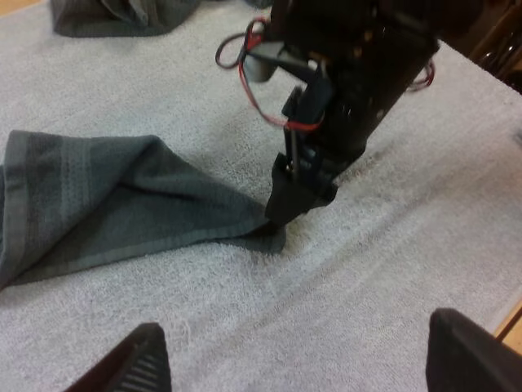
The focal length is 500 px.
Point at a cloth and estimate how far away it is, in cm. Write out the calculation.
Position in the image: (77, 18)
Edge pixels: (53, 18), (186, 18)
Size in the image = 186 - 53 = 133 px
Real size ≈ 14.7 cm
Distance = focal length × real size / size in the image = 500 × 14.7 / 133 = 55.3 cm
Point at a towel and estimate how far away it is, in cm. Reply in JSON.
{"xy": [87, 203], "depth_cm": 41.9}
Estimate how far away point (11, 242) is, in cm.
38.1
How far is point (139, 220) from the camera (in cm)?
43.9
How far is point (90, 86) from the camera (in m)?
0.515
